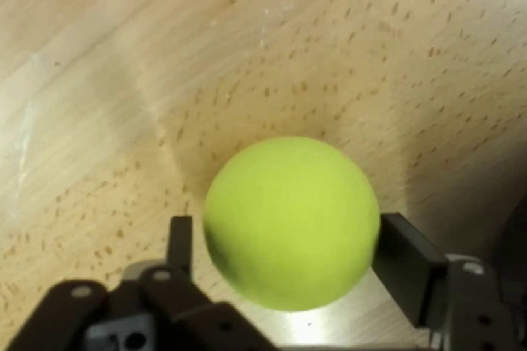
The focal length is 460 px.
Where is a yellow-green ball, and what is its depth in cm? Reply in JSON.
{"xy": [292, 223], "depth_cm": 13.5}
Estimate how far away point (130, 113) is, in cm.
16.7
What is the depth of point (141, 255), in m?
0.191
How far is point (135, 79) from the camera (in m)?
0.162
